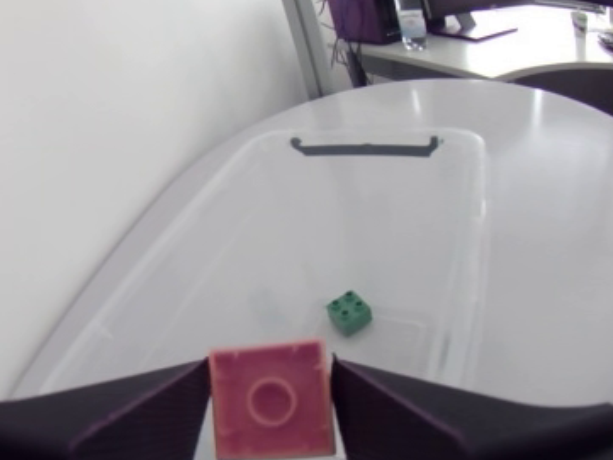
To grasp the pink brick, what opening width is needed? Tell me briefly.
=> Looks like 3.0 centimetres.
